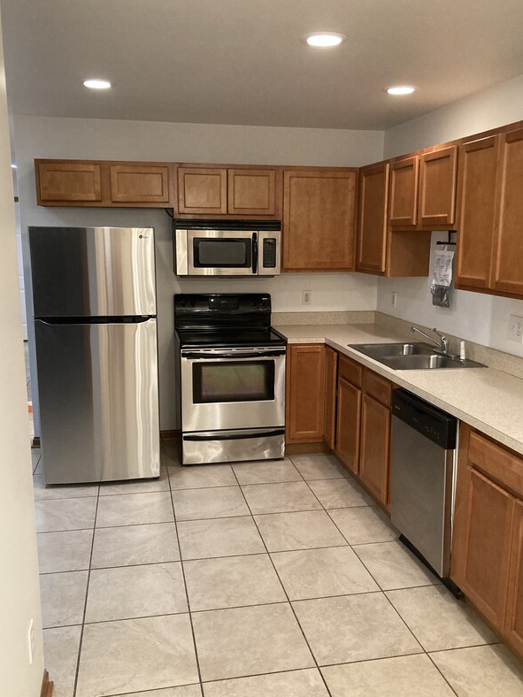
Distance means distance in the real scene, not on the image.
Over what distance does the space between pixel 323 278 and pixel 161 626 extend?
10.2 feet

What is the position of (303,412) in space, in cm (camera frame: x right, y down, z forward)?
(31, 47, 451)

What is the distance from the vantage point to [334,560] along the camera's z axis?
3.13 meters

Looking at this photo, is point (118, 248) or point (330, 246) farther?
point (330, 246)

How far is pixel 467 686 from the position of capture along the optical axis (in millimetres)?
2238

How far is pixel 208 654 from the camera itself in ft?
7.92

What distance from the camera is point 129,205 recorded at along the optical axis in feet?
14.1

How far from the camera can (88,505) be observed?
3804mm

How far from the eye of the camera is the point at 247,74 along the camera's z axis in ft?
10.4

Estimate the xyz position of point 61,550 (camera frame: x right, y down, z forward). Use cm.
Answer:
(-104, 105, 323)

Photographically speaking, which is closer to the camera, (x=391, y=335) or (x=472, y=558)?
(x=472, y=558)

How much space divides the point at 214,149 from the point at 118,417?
6.92 feet

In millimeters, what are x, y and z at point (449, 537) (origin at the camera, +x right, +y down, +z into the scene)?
(831, 837, 2742)

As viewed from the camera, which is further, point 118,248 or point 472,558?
point 118,248

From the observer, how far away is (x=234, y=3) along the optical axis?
7.37ft

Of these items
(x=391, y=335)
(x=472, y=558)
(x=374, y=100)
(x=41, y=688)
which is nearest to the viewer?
(x=41, y=688)

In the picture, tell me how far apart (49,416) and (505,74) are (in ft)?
10.7

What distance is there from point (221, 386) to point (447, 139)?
2178mm

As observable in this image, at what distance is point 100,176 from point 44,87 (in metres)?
0.79

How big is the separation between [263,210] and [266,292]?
28.3 inches

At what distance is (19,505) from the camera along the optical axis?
1797mm

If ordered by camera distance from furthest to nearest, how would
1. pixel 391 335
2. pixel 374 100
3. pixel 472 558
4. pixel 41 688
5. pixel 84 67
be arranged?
pixel 391 335
pixel 374 100
pixel 84 67
pixel 472 558
pixel 41 688

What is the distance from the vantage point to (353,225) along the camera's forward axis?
15.1ft
